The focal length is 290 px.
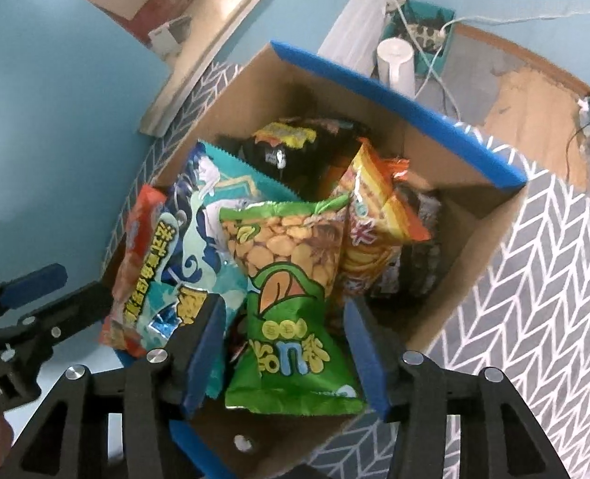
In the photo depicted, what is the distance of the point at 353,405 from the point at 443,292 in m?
0.099

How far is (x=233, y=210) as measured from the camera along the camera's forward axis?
0.568 ft

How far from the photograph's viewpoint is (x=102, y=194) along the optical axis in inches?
13.74

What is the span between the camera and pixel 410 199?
0.668 ft

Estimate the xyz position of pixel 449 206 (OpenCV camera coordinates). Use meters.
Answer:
(0.141, -0.029, 0.234)

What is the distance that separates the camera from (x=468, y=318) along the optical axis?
216 mm

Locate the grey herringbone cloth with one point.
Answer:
(552, 293)

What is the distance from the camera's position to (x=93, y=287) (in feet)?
0.364

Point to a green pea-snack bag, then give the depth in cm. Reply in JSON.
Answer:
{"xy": [291, 297], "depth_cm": 14.3}

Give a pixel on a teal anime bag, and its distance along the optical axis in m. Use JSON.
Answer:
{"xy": [193, 232], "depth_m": 0.182}

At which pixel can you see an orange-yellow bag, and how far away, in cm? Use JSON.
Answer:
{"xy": [370, 218], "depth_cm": 15.7}

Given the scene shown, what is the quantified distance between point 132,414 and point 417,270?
0.206 metres

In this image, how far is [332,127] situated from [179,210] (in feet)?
0.462

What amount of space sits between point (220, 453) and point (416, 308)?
0.665 feet

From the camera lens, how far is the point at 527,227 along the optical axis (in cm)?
20.5

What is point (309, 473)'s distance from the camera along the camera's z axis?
0.236 m

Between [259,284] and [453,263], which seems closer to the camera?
[259,284]

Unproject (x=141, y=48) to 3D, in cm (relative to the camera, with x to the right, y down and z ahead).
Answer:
(-20.4, -25.5, 28.1)

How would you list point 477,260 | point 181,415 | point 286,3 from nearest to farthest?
point 181,415
point 477,260
point 286,3

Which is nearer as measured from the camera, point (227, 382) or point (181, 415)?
point (181, 415)

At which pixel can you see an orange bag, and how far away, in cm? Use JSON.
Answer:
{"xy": [133, 255], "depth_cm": 20.2}

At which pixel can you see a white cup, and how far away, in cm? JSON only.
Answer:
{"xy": [396, 64], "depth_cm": 72.8}

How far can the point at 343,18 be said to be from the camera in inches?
25.08
